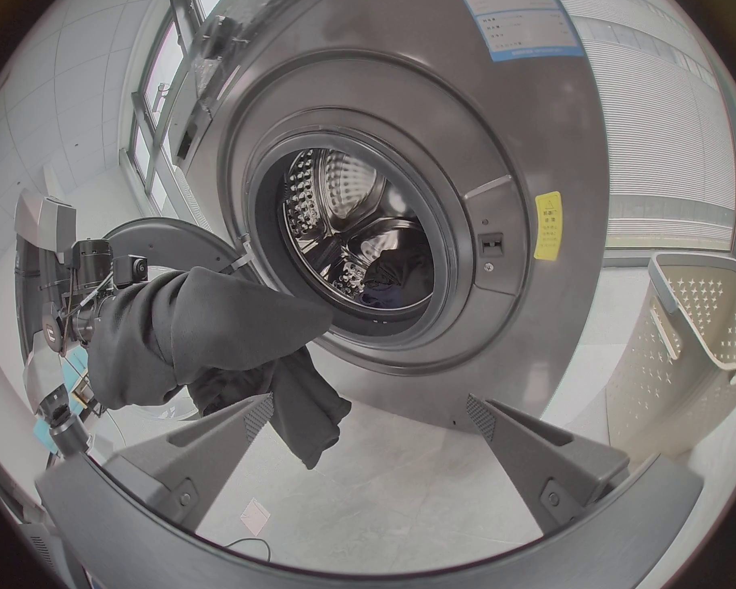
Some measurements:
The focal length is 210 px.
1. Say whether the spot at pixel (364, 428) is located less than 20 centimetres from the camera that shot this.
No.
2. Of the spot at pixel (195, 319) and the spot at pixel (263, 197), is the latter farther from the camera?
Yes.
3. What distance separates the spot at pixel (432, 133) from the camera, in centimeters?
About 12.8 centimetres.
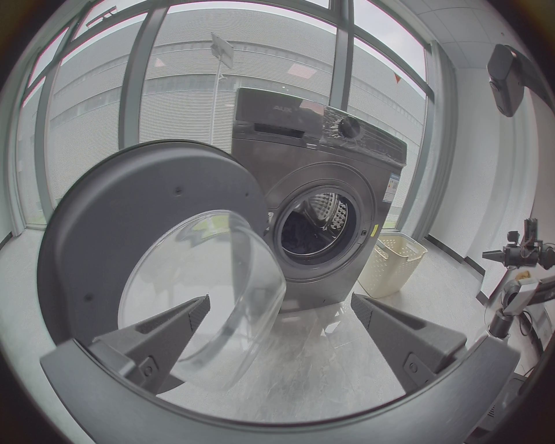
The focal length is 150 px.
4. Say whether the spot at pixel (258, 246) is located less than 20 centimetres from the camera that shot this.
No.
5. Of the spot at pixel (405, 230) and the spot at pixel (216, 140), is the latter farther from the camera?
No.
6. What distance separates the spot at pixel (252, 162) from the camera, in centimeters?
About 34.0 centimetres.
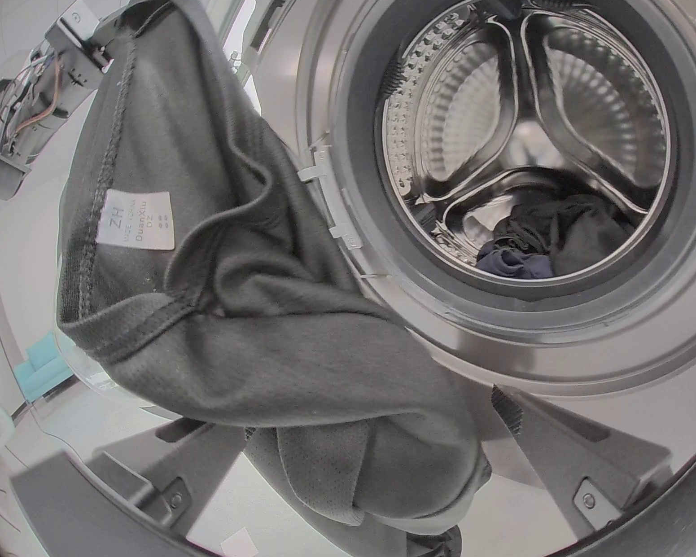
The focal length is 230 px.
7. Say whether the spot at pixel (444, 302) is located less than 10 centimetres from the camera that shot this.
No.
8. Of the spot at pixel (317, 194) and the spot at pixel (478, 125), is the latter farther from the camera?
Yes.
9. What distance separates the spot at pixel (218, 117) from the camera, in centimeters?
About 22.3 centimetres.
